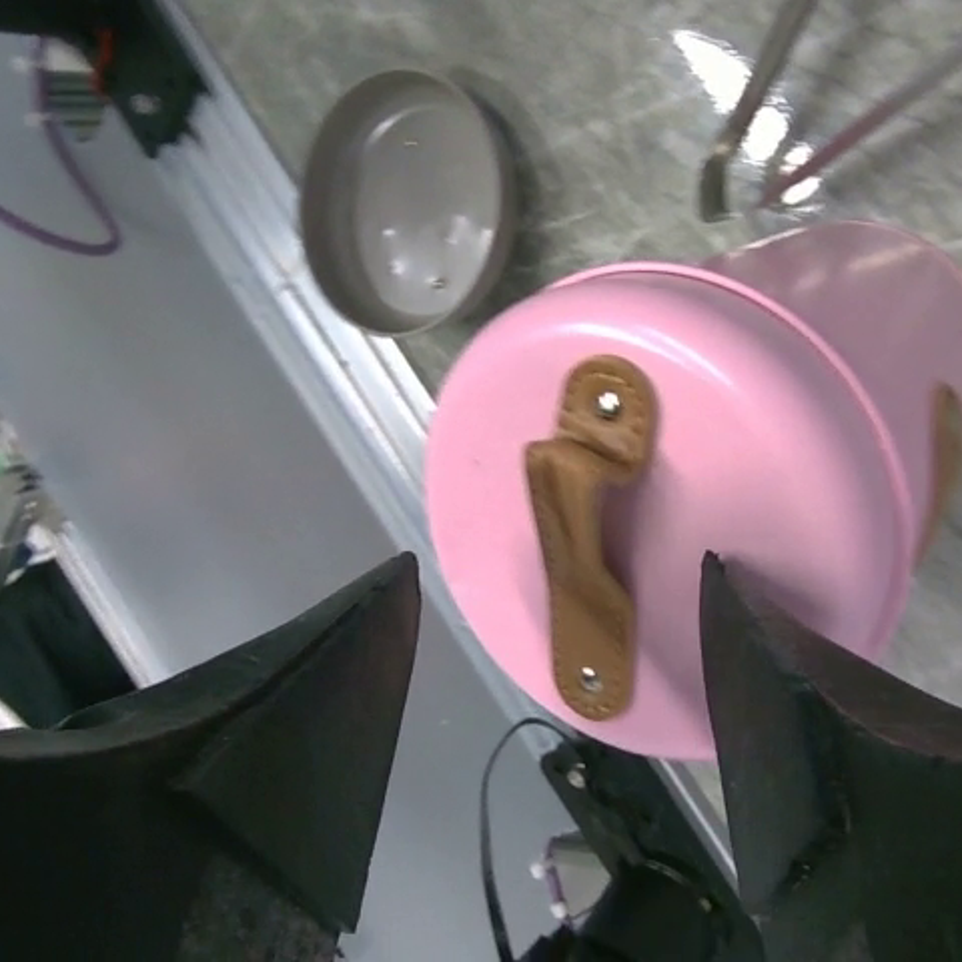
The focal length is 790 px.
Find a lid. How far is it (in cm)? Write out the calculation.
Location: (405, 185)
Edge pixels: (408, 71), (408, 331)
Apparent size = 331 - 71 = 260 px
Actual size ≈ 11.0 cm
Depth = focal length · actual size / apparent size = 790 · 11.0 / 260 = 33.4 cm
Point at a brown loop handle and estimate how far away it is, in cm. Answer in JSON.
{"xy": [602, 445], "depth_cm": 14.5}
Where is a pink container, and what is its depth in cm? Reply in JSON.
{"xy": [806, 359], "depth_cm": 13.8}
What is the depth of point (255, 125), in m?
0.412
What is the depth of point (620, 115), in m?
0.298
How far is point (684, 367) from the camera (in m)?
0.137
